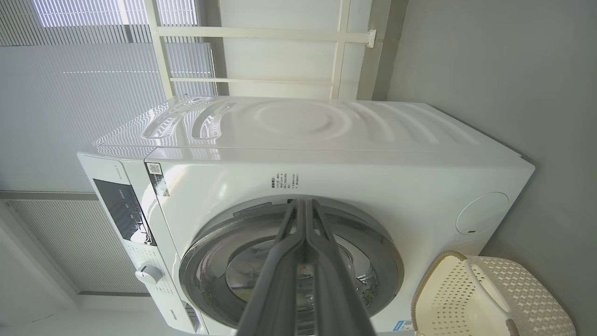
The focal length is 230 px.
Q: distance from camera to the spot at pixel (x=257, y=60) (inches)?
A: 40.0 inches.
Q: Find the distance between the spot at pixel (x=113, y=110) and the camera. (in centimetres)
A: 110.3 centimetres.
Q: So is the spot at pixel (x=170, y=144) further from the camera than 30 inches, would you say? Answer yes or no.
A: No.
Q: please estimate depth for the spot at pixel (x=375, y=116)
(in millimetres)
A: 572 millimetres.
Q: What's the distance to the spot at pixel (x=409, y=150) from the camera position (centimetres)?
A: 41.5 centimetres.
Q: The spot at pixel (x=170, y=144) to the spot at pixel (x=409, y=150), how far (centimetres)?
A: 42.9 centimetres.
